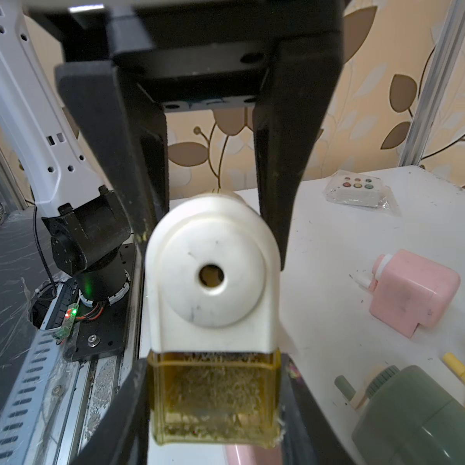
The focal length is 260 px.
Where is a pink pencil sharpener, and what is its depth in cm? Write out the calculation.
Location: (413, 286)
Edges: (391, 326), (425, 258)
Size in pixels = sqrt((425 - 391)^2 + (326 - 258)^2) = 76 px
Actual size ≈ 8.7 cm
Depth = focal length * actual size / size in pixels = 260 * 8.7 / 76 = 29.8 cm
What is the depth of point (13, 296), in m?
0.40
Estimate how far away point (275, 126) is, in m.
0.09
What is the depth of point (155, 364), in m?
0.09
